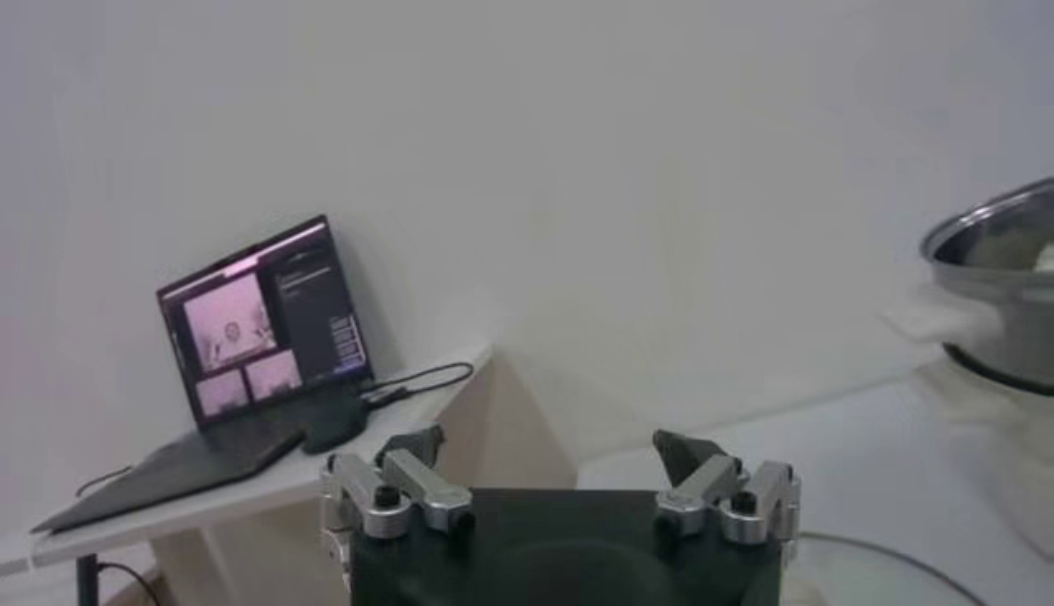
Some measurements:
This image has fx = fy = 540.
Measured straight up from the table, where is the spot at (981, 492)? 0.000 m.
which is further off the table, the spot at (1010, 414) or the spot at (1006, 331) The spot at (1006, 331).
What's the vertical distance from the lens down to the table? 0.357 m.
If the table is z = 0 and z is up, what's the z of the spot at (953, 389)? 0.138 m.
